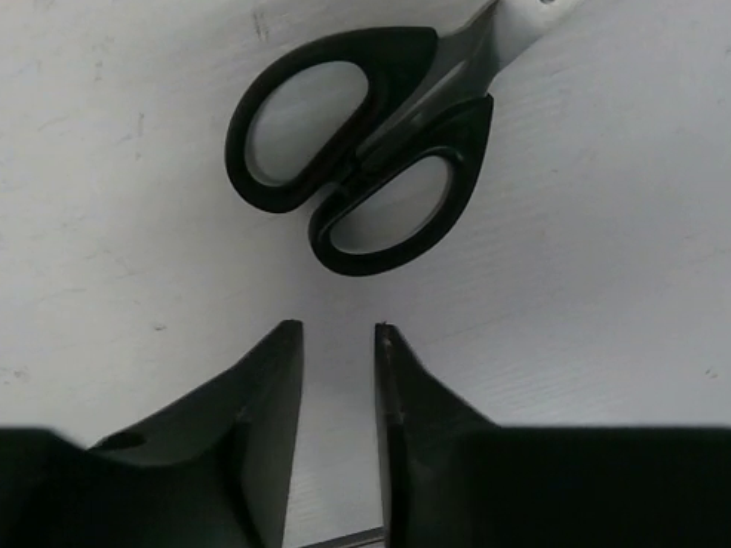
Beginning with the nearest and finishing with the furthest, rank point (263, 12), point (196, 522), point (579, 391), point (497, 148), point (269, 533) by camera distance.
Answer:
1. point (196, 522)
2. point (269, 533)
3. point (263, 12)
4. point (497, 148)
5. point (579, 391)

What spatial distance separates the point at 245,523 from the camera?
84 millimetres

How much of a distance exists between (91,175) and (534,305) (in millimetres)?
137

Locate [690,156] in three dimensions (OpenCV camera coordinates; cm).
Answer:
(8.9, -3.2, 15.9)

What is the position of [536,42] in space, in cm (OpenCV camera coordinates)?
(4.1, -5.6, 14.0)

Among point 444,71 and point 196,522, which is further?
point 444,71

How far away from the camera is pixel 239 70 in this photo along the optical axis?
0.462 ft

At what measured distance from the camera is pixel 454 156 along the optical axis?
15.1 cm

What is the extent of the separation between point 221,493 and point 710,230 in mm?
163

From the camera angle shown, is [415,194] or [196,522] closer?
[196,522]

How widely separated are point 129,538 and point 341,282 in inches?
5.08

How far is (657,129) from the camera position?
0.154 metres

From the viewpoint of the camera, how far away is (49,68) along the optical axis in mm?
139

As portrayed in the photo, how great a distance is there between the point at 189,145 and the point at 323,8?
0.049m

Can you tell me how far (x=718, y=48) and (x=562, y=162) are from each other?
0.045 meters

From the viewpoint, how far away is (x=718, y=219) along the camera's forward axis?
0.171 metres

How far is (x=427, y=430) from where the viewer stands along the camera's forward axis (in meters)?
0.080

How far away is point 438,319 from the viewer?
0.188 metres

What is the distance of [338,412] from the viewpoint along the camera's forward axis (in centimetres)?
21.0

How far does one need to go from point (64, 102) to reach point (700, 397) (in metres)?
0.229

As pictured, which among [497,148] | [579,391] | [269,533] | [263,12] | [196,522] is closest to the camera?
[196,522]

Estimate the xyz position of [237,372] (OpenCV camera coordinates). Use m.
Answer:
(-0.023, 0.018, 0.106)

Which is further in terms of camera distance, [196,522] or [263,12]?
[263,12]
